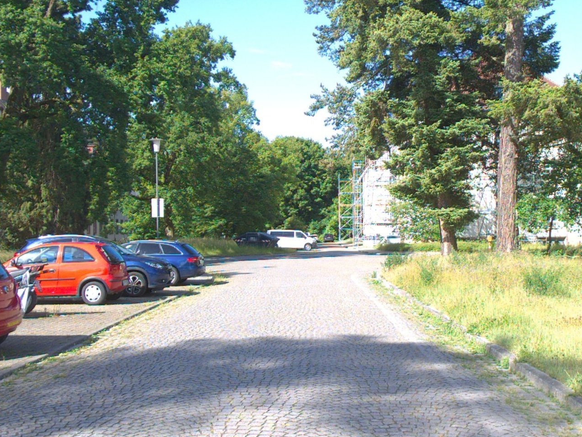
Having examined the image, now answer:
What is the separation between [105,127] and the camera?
40.3 meters

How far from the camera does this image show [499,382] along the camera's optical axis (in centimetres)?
780

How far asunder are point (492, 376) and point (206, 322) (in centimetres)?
604

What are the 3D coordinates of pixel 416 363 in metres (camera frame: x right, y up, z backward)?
(1.53, -1.67, -8.84)

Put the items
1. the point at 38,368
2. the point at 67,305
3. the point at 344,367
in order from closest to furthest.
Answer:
the point at 344,367 → the point at 38,368 → the point at 67,305

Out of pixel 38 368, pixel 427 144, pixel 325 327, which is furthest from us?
pixel 427 144

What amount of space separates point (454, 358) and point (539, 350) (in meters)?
1.11

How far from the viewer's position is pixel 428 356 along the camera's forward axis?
921 centimetres

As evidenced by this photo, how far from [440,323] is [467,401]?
22.0ft

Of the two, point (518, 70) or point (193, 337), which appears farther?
point (518, 70)

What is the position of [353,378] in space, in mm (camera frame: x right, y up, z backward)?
(675, -1633, -7843)

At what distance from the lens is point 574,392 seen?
675 cm

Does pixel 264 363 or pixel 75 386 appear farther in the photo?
pixel 264 363

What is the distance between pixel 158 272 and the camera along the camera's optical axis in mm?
19986

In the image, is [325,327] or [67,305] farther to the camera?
[67,305]

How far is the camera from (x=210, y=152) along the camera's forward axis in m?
74.1

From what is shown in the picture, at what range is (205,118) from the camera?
74.9 metres

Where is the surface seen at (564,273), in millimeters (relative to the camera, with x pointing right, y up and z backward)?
(7014, -1350, -18529)

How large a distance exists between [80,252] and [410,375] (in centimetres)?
1265

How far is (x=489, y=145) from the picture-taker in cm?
3567

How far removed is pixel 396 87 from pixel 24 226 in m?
35.2

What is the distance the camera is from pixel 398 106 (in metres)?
32.8

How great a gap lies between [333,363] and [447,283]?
869 cm
